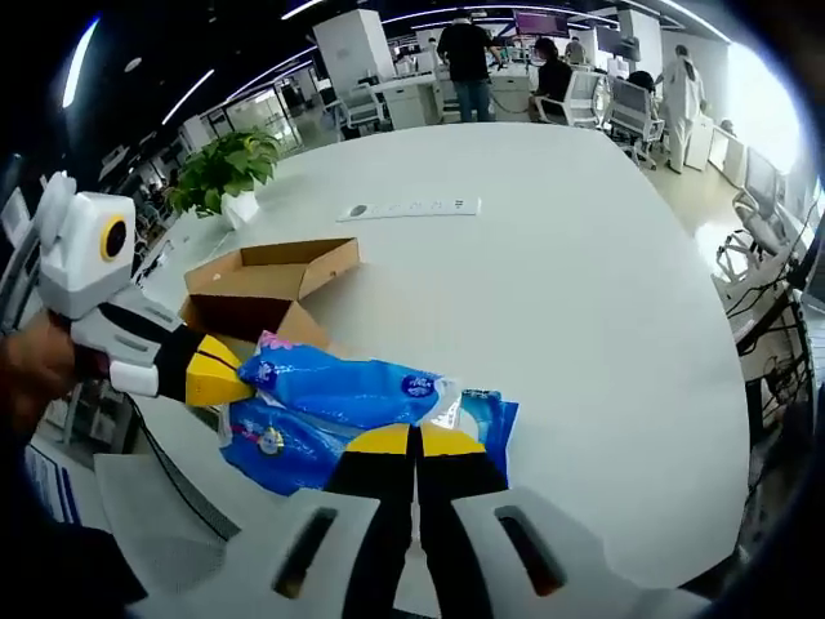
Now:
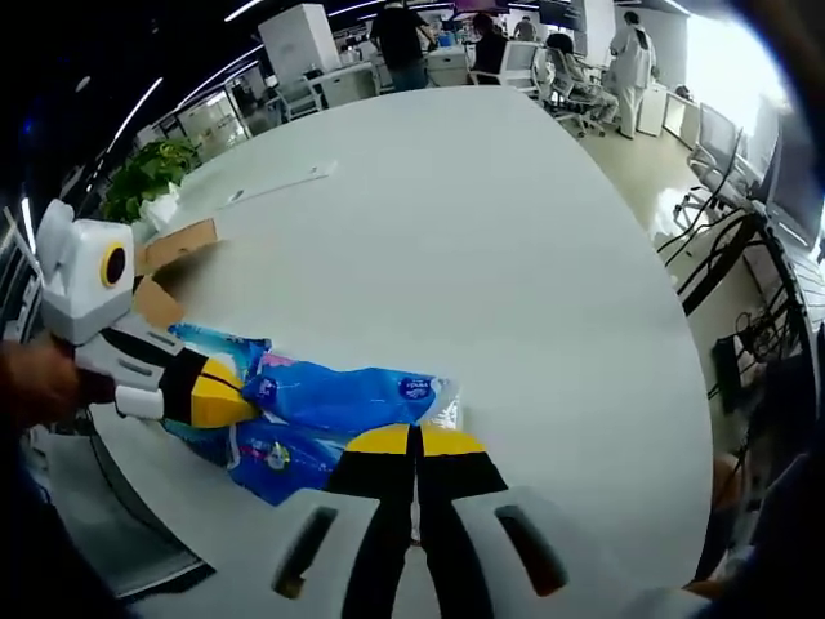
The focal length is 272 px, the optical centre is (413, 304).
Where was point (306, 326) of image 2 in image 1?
[524, 380]
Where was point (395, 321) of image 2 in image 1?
[597, 378]
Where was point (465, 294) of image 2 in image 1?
[637, 358]
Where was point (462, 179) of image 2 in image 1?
[610, 249]
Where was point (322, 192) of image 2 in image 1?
[483, 234]
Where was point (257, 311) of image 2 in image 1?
[457, 359]
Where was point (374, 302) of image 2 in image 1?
[579, 361]
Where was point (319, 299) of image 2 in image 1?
[529, 354]
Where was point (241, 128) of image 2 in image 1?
[289, 128]
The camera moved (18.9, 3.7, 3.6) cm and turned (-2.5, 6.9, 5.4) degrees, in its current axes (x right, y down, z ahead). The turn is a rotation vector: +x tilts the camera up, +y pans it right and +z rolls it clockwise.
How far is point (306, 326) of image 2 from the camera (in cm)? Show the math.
In image 1: (524, 380)
Lens distortion: too large to triangulate
Estimated depth ≈ 23.8 cm
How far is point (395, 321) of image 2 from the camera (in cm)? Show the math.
In image 1: (597, 378)
Lens distortion: too large to triangulate
Estimated depth ≈ 22.4 cm
